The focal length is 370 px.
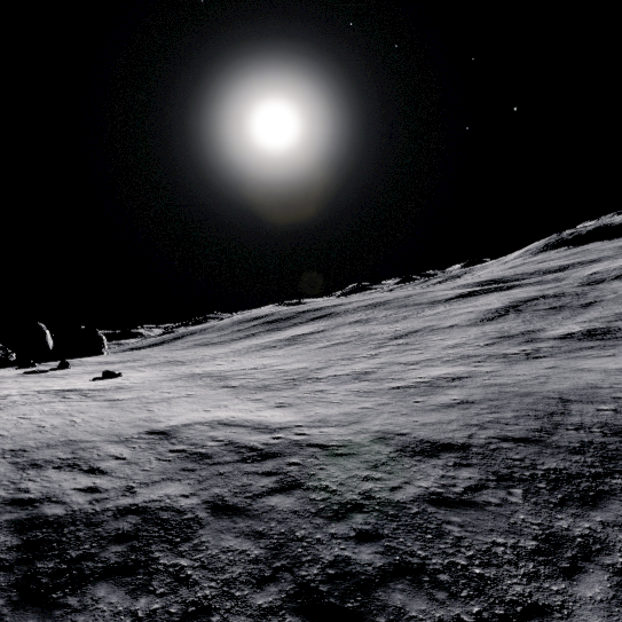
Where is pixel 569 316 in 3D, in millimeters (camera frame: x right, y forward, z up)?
(21563, 29807, -621)

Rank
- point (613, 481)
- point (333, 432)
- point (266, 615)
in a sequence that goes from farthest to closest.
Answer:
point (333, 432) > point (613, 481) > point (266, 615)

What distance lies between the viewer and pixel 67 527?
30.4ft

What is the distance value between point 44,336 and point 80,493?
2486 inches

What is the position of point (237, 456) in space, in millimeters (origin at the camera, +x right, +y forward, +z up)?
(-2534, 12645, -5133)

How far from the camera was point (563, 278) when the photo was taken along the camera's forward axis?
5606cm

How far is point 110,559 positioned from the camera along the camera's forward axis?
320 inches

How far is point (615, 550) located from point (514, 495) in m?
2.24

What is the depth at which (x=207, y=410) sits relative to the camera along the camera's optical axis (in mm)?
18120

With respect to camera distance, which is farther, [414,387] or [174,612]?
[414,387]

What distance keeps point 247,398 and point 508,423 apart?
13100 mm

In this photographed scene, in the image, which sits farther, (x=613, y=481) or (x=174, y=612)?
(x=613, y=481)

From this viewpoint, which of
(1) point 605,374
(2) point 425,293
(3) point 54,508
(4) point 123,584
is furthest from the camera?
(2) point 425,293

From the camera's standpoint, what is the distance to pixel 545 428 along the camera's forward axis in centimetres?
1188

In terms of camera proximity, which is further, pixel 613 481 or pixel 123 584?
pixel 613 481

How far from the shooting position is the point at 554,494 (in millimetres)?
8668

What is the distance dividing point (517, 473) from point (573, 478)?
50.9 inches

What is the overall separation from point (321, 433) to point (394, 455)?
3350 millimetres

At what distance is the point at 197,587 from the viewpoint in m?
7.21

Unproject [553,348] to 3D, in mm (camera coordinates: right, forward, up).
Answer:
(14336, 21071, -2328)

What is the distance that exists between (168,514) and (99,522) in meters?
1.72

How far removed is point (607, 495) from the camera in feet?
27.2

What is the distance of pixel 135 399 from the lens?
2156 centimetres
